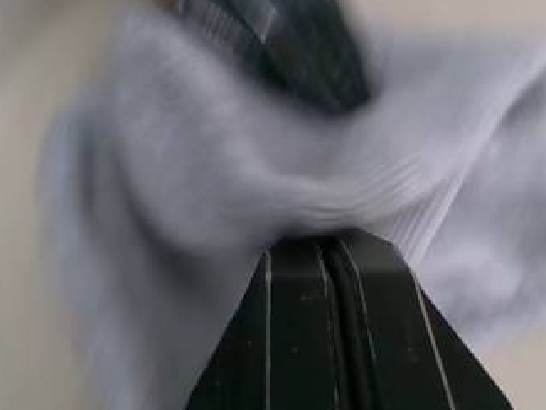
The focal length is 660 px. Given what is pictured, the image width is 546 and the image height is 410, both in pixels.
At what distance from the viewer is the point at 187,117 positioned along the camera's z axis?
4.16 inches

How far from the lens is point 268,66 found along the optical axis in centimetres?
11.4

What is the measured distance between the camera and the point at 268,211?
0.094m

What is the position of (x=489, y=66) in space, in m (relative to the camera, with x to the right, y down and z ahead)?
(0.038, -0.024, 0.113)

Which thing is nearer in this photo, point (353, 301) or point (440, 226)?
point (353, 301)

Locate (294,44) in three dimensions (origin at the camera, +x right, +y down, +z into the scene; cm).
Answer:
(0.4, -2.8, 11.3)

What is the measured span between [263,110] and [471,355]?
2.22 inches

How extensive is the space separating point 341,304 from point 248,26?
6.2 centimetres

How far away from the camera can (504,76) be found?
4.31 inches

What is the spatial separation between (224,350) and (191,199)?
3.5cm

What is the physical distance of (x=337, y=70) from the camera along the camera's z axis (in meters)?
0.113

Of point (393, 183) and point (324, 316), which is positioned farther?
point (393, 183)

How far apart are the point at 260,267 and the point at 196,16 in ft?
0.193

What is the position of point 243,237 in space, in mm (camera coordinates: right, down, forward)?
(-4, 5, 96)

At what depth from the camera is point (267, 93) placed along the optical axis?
0.114 m

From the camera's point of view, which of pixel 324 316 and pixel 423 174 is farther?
pixel 423 174

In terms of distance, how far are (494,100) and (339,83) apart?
0.026m

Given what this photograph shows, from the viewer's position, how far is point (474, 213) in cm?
11.5

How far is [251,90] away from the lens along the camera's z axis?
113mm

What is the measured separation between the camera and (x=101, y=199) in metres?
0.116

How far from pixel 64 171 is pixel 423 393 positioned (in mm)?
83
